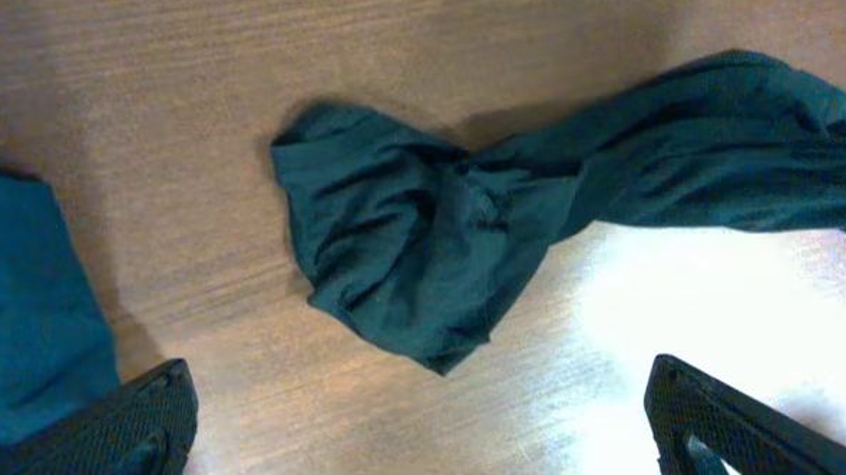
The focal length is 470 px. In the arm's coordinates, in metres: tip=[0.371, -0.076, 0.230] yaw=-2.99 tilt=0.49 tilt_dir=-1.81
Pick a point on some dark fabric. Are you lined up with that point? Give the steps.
Dark fabric: at (730, 147)
Going straight down, the gripper lands at: (357, 265)
Gap right in the image ≈ 0.300 m
Gap up in the image ≈ 0.092 m
Image right, in the arm's axes = (cos(yaw), sin(yaw)) = (cos(-2.99), sin(-2.99)) = (-0.989, -0.151)
Image up, in the arm's axes = (-sin(yaw), cos(yaw)) = (0.151, -0.989)
Move = gap right × image right + gap up × image up = 0.300 × (-0.989, -0.151) + 0.092 × (0.151, -0.989) = (-0.283, -0.136) m
Goal = tip + move = (0.371, -0.076) + (-0.283, -0.136) = (0.088, -0.212) m
Distance to move = √((-0.283)² + (-0.136)²) = 0.314 m
Lined up (within 0.02 m)? 0.314 ≥ 0.02, so no
